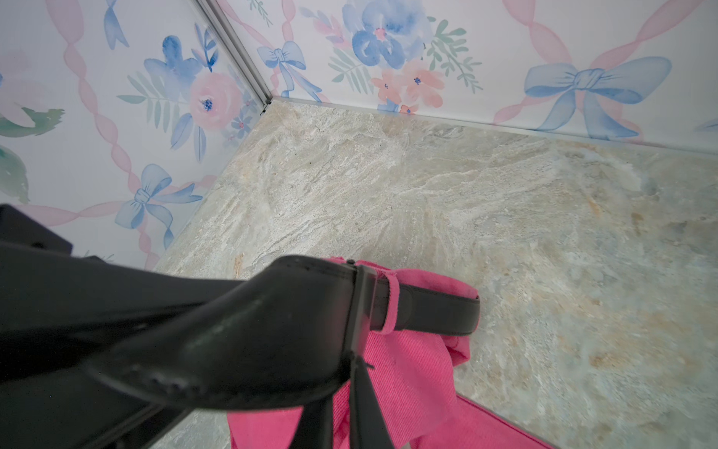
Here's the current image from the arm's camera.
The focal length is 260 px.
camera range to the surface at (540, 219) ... 379 mm
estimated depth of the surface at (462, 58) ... 419 mm
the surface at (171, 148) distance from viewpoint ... 562 mm
